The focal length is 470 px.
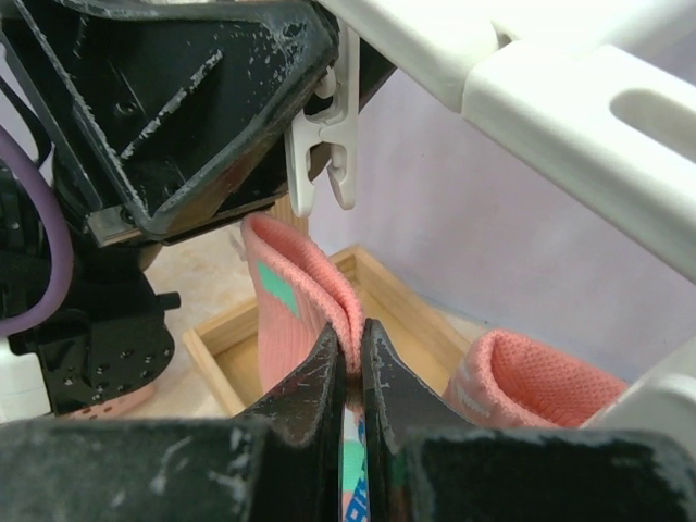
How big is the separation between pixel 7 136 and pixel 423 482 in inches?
7.56

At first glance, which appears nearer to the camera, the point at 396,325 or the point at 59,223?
the point at 59,223

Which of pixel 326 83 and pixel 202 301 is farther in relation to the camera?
pixel 202 301

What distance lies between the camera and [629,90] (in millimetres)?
62

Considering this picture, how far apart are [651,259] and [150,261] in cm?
42.6

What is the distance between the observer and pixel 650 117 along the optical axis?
0.200ft

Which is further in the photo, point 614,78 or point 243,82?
point 243,82

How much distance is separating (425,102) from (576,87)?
0.421m

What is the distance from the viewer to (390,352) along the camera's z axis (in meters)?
0.111

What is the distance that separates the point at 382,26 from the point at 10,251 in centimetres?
18.8

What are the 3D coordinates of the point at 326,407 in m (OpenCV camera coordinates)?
(-0.004, 0.025, 0.082)

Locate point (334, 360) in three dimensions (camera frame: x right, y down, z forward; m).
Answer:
(-0.003, 0.022, 0.107)

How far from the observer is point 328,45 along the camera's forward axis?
107 millimetres

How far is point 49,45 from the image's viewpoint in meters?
0.146

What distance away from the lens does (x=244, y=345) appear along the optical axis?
0.548 metres

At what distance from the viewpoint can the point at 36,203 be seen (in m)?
0.181

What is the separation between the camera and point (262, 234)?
167 millimetres

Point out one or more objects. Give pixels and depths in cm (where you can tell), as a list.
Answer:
- salmon pink sock (306, 282): 14.8 cm
- hanger (606, 121)
